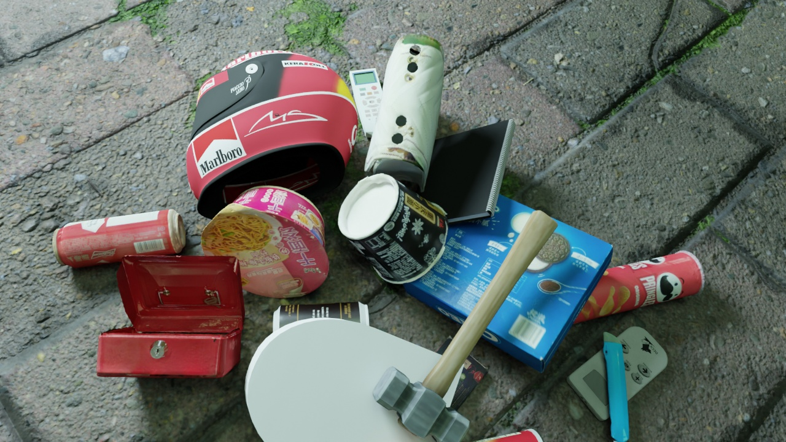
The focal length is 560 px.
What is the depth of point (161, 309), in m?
0.659
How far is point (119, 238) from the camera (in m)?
0.794
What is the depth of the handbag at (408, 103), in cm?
83.8
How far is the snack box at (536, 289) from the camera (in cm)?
81.3
